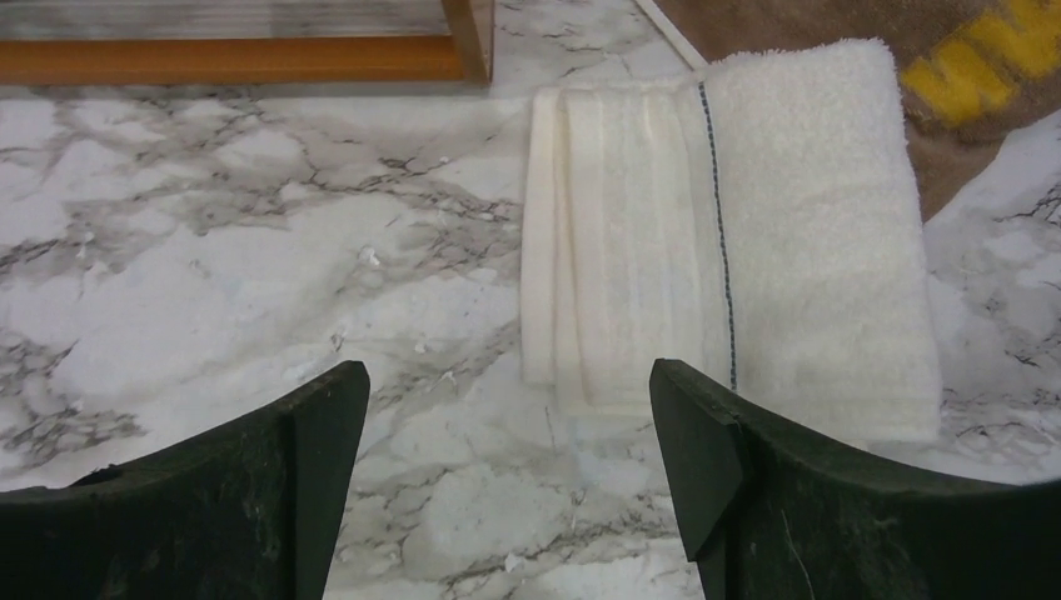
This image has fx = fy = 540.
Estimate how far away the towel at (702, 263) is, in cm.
22.5
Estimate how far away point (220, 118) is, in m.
0.274
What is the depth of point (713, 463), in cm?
10.2
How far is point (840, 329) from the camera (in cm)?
21.4
